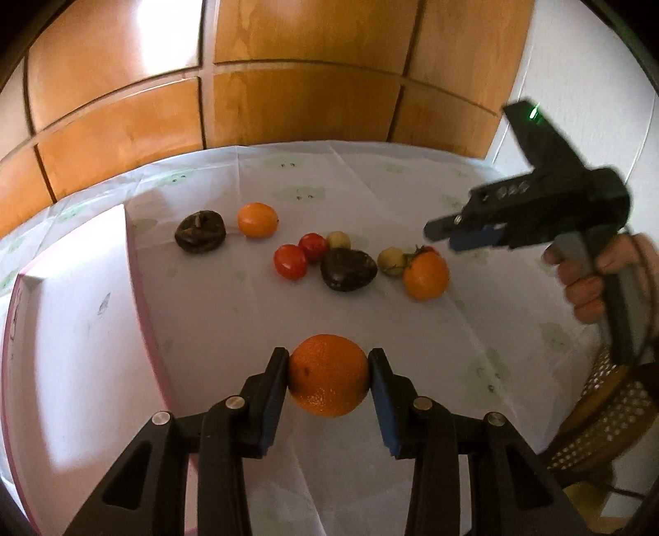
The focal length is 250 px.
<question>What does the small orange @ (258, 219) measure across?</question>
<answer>I'd put it at 3.8 centimeters.</answer>
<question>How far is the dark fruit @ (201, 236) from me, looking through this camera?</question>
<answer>I'd estimate 19.8 centimeters.</answer>
